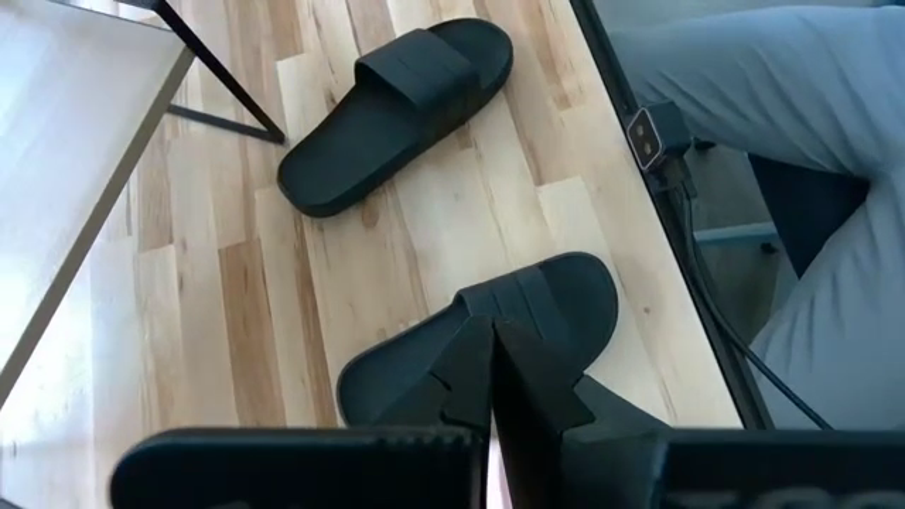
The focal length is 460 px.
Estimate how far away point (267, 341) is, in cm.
41.5
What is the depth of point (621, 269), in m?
0.40
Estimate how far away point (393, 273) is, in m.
0.42
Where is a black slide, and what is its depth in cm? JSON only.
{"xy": [429, 78], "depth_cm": 40.0}
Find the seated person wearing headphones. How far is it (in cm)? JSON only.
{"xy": [781, 78], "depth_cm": 57.9}
